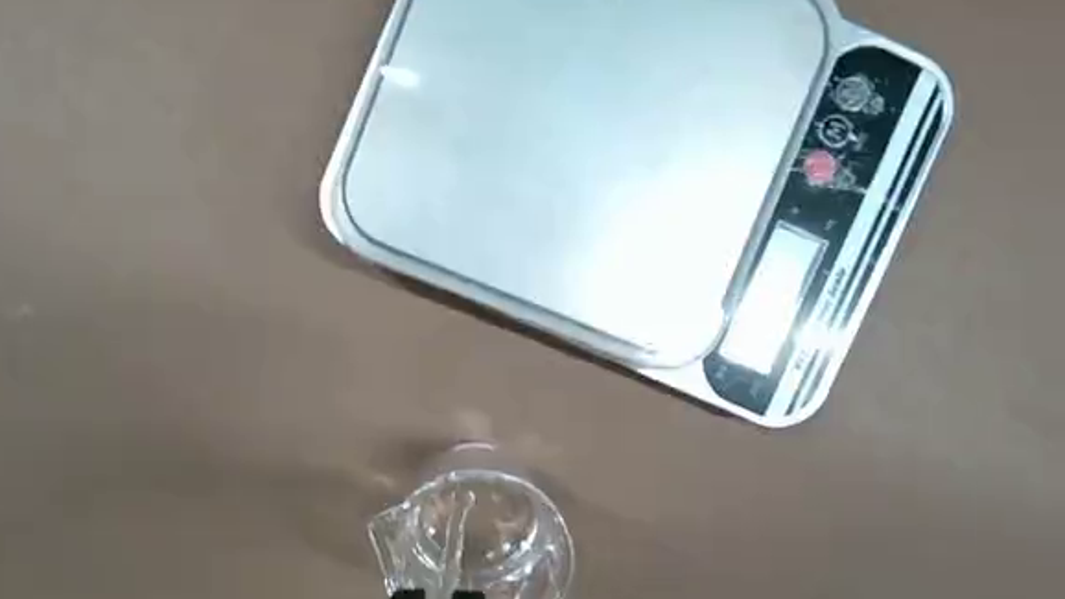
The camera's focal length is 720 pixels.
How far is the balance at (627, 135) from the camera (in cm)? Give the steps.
Physical span ≈ 20.1 cm
Opposite edges: (383, 32), (893, 249)
Span in the image = √((893 − 383)² + (249 − 32)²) = 554 px
Depth = focal length × physical span ÷ span in the image = 720 × 20.1 ÷ 554 = 26.1 cm
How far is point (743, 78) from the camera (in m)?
0.244
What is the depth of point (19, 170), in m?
0.278
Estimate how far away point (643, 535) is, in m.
0.294
